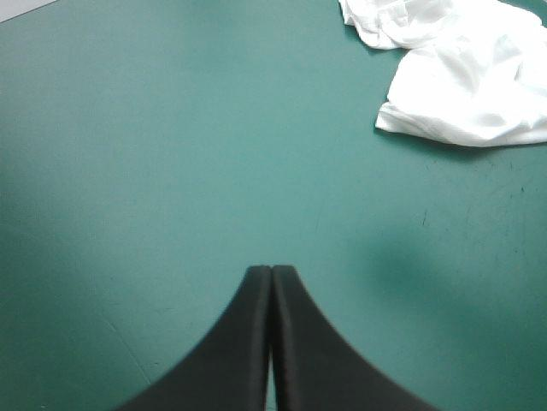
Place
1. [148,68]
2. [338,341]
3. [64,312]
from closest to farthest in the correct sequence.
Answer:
[338,341]
[64,312]
[148,68]

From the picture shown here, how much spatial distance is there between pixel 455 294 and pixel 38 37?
558 mm

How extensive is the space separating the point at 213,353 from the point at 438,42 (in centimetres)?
57.2

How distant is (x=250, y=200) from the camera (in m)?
0.442

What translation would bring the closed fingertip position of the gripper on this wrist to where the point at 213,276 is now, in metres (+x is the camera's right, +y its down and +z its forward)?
(-0.055, 0.056, 0.279)

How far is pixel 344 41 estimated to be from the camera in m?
0.573

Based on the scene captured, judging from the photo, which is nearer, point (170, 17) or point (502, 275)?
point (502, 275)

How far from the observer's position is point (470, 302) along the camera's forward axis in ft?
1.348

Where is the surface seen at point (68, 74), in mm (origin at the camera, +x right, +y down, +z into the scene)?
(-236, -130, 501)

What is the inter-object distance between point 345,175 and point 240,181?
0.117m

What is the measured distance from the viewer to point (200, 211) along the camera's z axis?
0.431 meters

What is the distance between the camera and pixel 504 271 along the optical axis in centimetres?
43.0

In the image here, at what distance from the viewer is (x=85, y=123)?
18.48 inches

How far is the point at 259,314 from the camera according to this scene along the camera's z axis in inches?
3.49

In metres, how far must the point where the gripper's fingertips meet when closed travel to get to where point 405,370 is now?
0.310

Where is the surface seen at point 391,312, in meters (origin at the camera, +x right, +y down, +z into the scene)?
(0.113, 0.120, 0.398)

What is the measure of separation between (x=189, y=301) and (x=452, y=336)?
24.4 cm

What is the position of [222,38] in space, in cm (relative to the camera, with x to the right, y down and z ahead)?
(-6.2, -19.1, 55.5)

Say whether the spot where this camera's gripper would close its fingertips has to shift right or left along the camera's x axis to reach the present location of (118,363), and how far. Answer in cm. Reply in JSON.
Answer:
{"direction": "left", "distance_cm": 12.8}

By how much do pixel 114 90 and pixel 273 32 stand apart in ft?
0.722

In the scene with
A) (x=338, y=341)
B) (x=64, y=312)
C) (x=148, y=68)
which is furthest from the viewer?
(x=148, y=68)

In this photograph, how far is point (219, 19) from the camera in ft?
1.876

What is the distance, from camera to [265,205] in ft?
1.446

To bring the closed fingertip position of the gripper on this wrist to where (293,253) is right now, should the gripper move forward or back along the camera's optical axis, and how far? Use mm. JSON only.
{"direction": "forward", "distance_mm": 298}

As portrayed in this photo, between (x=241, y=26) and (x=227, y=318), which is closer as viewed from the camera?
(x=227, y=318)

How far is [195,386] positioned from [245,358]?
11 mm

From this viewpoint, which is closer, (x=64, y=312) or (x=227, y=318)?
(x=227, y=318)
